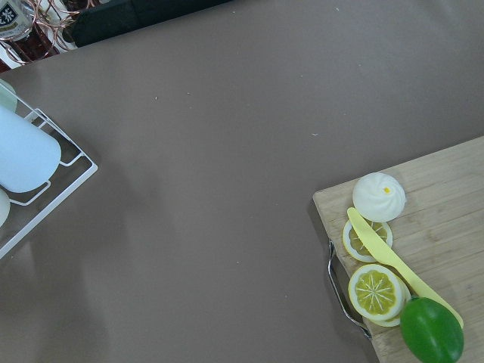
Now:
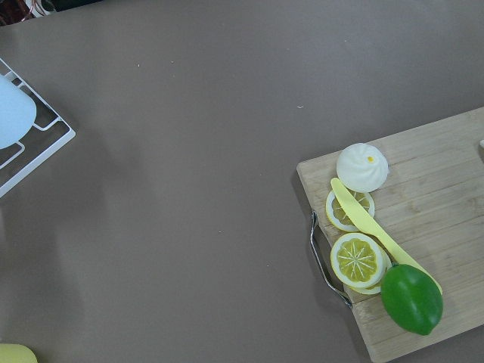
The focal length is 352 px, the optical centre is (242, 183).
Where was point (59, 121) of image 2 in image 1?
[82, 156]
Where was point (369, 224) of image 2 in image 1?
[387, 254]
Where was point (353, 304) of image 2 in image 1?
[372, 336]
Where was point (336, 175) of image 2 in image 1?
[352, 205]
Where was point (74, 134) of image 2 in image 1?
[96, 168]
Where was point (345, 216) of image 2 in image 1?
[362, 247]
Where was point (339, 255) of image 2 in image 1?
[357, 287]
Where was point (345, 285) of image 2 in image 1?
[363, 318]
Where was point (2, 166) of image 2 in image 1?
[30, 202]
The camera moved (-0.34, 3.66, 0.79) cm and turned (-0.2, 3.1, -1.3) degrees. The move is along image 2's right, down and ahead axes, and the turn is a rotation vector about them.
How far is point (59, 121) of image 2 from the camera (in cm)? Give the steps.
Same point in image 1: (82, 156)
Lens distortion: small
Corrected for the turn = (82, 156) rotated by (0.2, -3.1, 1.3) degrees = (59, 150)
Shift in y = 150 - 121 = 29 px
Pixels from centre = 150 - 183 = -33 px
Depth = (focal length · move down - pixels from centre · move ahead) / shift = (352 · 3.66 - (-33) · 0.79) / 29 = (1288.32 - (-26.07)) / 29 = 1314.39 / 29 = 45.3 cm
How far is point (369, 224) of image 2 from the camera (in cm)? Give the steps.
Same point in image 1: (387, 254)
Lens distortion: small
Corrected for the turn = (387, 254) rotated by (0.2, -3.1, 1.3) degrees = (364, 254)
Shift in y = 254 - 224 = 30 px
Pixels from centre = 254 - 183 = 71 px
Depth = (focal length · move down - pixels from centre · move ahead) / shift = (352 · 3.66 - 71 · 0.79) / 30 = (1288.32 - 56.09) / 30 = 1232.23 / 30 = 41.1 cm
